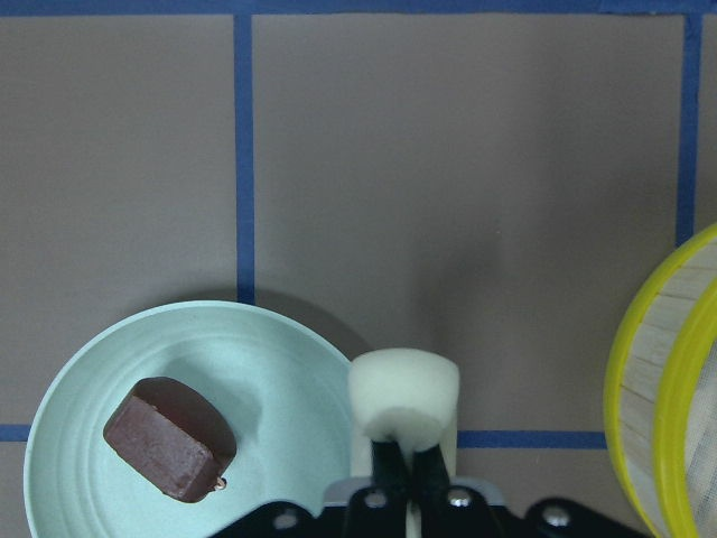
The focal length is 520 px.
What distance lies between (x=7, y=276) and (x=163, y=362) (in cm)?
10.2

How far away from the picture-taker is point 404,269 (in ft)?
0.942

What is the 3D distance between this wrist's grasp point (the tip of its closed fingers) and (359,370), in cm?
3.2

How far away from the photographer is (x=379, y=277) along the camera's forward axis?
11.32 inches

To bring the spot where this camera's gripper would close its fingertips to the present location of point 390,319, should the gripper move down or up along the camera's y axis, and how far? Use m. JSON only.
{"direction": "up", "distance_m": 0.030}

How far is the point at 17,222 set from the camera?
11.44 inches

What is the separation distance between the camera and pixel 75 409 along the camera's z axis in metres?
0.281

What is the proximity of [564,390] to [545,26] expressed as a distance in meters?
0.199

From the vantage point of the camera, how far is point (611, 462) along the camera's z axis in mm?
289

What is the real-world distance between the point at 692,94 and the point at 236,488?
0.332 meters

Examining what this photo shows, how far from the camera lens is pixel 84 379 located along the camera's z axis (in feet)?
0.908

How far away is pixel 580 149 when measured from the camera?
11.09 inches

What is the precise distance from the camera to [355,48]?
282 mm

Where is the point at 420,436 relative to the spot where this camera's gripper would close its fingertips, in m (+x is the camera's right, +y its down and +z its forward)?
(0.005, -0.010, -0.012)

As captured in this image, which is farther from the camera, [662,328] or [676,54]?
[676,54]

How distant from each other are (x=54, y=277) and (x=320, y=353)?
159 mm

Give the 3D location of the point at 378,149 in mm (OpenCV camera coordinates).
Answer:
(8, -65, 284)

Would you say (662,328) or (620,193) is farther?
(620,193)

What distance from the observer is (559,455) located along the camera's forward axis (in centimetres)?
29.0

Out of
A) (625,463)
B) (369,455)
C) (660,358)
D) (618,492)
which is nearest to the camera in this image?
(369,455)

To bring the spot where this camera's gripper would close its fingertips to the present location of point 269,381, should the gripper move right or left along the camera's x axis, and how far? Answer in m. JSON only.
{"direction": "left", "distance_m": 0.064}

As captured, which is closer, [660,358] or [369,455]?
[369,455]

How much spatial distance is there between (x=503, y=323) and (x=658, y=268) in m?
0.089

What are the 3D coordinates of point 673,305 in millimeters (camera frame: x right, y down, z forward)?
(152, 18, 253)

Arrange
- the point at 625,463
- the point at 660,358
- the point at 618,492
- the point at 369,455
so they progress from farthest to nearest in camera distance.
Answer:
the point at 618,492, the point at 625,463, the point at 660,358, the point at 369,455

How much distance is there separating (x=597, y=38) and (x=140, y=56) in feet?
0.817

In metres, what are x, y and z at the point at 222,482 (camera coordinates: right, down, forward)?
(-0.071, 0.108, 0.260)
